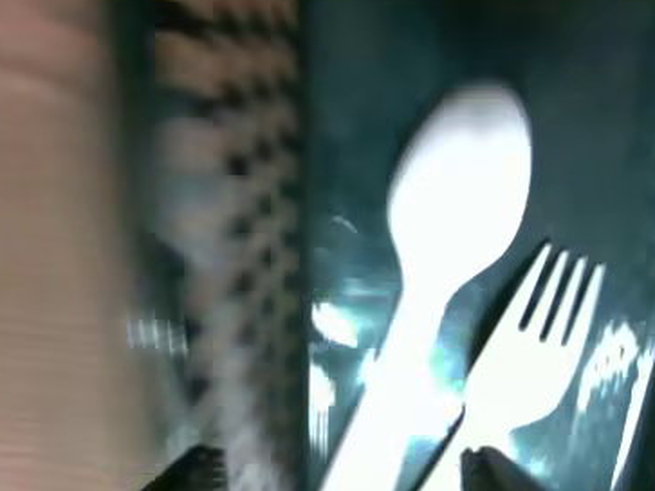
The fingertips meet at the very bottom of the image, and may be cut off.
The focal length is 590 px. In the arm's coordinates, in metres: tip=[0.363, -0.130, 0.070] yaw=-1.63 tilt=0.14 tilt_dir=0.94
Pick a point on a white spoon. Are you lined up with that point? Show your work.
White spoon: pixel (446, 253)
Going straight down, the gripper lands at: (365, 281)
Gap right in the image ≈ 0.023 m
Gap up in the image ≈ 0.010 m
Image right, in the arm's axes = (cos(yaw), sin(yaw)) = (cos(-1.63), sin(-1.63)) = (-0.059, -0.998)
Image up, in the arm's axes = (-sin(yaw), cos(yaw)) = (0.998, -0.059)
Move = gap right × image right + gap up × image up = 0.023 × (-0.059, -0.998) + 0.010 × (0.998, -0.059) = (0.009, -0.024) m
Goal = tip + move = (0.363, -0.130) + (0.009, -0.024) = (0.372, -0.154) m
Distance to move = √(0.009² + (-0.024)²) = 0.026 m
Lined up (within 0.02 m)? 0.026 ≥ 0.02, so no
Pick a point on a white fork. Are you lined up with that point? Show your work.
White fork: pixel (529, 351)
Going straight down, the gripper lands at: (365, 281)
Gap right in the image ≈ 0.050 m
Gap up in the image ≈ -0.018 m
Image right, in the arm's axes = (cos(yaw), sin(yaw)) = (cos(-1.63), sin(-1.63)) = (-0.059, -0.998)
Image up, in the arm's axes = (-sin(yaw), cos(yaw)) = (0.998, -0.059)
Move = gap right × image right + gap up × image up = 0.050 × (-0.059, -0.998) + (-0.018) × (0.998, -0.059) = (-0.021, -0.049) m
Goal = tip + move = (0.363, -0.130) + (-0.021, -0.049) = (0.342, -0.179) m
Distance to move = √((-0.021)² + (-0.049)²) = 0.053 m
Lined up (within 0.02 m)? 0.053 ≥ 0.02, so no
